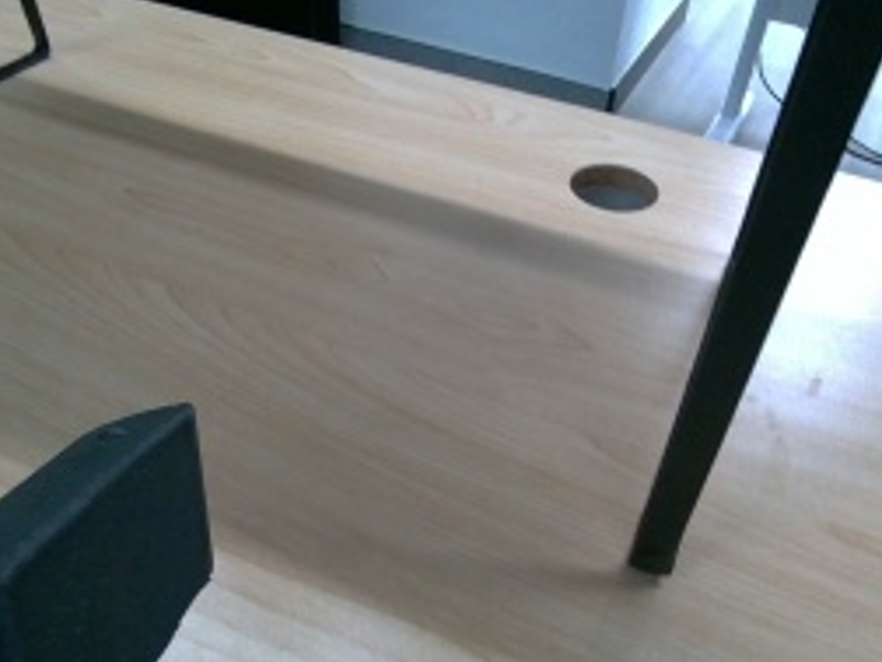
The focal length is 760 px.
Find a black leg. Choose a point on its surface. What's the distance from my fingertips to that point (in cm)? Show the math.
Where the fingertips would meet: at (544, 435), depth: about 11.2 cm
Black leg: at (845, 12), depth: about 13.2 cm
Ahead = object depth - fingertip depth = 13.2 - 11.2 = 2.0 cm
Right of the fingertips: about 5.4 cm
Down from the fingertips: about -7.3 cm
Distance = sqrt(ahead^2 + right^2 + down^2) = sqrt(2.0^2 + 5.4^2 + (-7.3)^2) = 9.3 cm
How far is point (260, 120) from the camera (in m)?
0.453
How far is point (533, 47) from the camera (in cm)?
174.3
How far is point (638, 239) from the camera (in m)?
0.393
